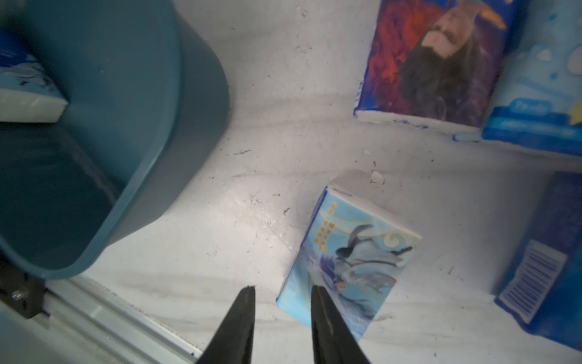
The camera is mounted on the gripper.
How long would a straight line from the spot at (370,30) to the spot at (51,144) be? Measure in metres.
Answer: 0.253m
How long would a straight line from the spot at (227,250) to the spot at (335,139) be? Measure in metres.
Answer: 0.111m
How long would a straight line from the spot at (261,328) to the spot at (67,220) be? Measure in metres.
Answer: 0.158m
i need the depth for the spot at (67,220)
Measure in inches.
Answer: 5.5in
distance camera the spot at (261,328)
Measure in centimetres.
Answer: 16.1cm
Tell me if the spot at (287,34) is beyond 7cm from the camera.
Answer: yep
